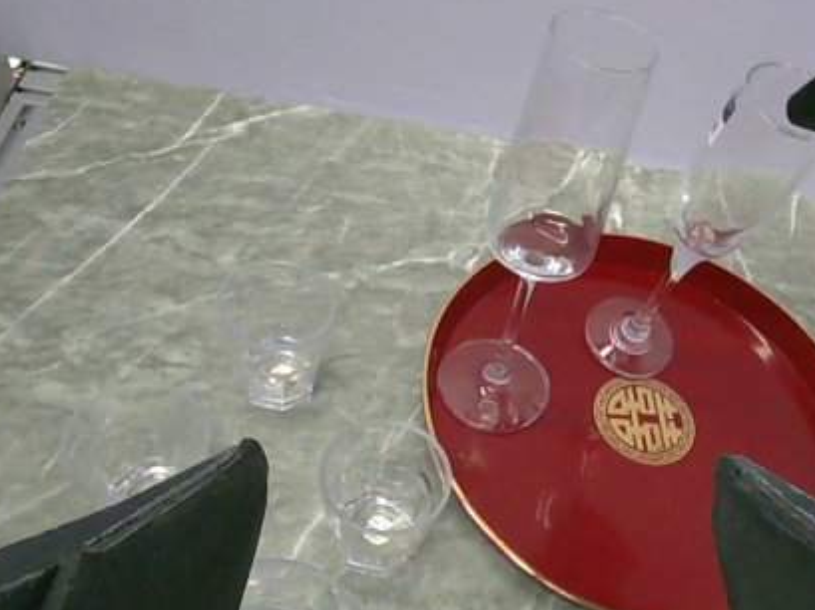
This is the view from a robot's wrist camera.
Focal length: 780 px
Looking at this photo directly, which side of the picture is the gold emblem on, right or left?
Answer: right
Panning which way, left or right, would be a mistake if you want the tray @ x=596, y=495 centred in the shot?
Answer: left
